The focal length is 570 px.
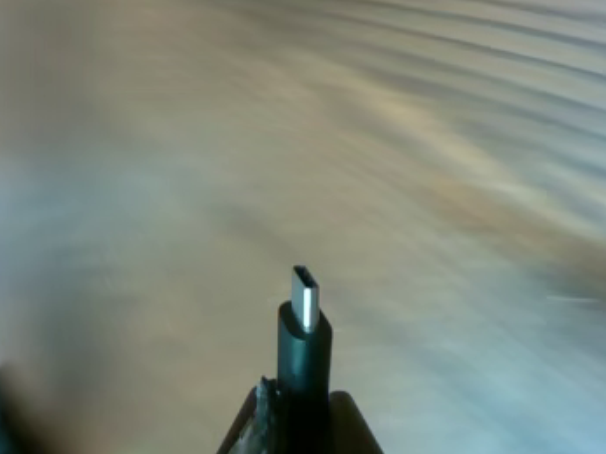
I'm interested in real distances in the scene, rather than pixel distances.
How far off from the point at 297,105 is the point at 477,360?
0.110m

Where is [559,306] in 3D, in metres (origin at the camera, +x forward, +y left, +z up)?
(0.157, -0.072, -0.022)

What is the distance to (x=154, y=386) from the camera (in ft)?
1.053

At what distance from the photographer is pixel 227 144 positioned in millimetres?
245

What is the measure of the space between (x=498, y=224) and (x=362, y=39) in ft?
0.250

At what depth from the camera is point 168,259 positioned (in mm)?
292

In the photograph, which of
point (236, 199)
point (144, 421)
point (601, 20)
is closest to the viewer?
point (601, 20)

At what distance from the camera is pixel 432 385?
192 millimetres

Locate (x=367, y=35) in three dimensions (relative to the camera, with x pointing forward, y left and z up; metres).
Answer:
(0.186, -0.022, 0.064)

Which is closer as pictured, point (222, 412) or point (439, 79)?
point (439, 79)

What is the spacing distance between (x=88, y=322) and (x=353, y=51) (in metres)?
0.264

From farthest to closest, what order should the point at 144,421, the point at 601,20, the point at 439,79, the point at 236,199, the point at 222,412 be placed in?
the point at 144,421, the point at 222,412, the point at 236,199, the point at 439,79, the point at 601,20

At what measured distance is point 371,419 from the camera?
0.700 feet

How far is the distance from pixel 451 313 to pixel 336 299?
0.160 ft

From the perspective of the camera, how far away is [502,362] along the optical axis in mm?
173

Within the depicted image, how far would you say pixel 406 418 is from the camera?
0.202 m

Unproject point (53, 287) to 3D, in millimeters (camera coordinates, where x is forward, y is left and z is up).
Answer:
(398, 173, -42)

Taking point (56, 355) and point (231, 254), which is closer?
point (231, 254)

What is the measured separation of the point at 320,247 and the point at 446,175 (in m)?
0.061

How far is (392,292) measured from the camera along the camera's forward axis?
7.75 inches

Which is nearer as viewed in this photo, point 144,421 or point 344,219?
point 344,219

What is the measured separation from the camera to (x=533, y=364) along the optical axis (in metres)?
0.166

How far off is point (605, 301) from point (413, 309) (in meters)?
0.062
